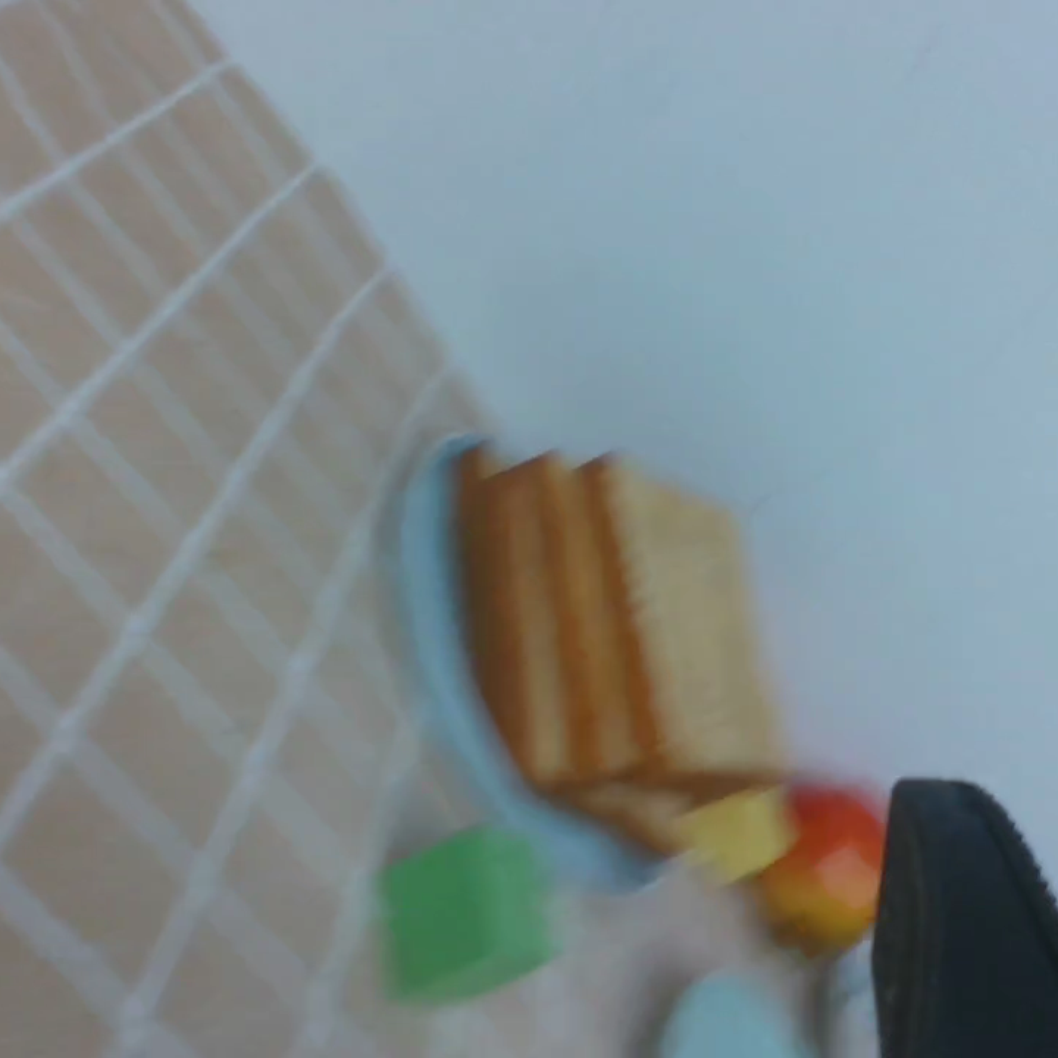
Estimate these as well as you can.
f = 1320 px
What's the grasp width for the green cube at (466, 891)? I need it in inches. ~1.7 inches
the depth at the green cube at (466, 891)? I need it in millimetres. ~347 millimetres
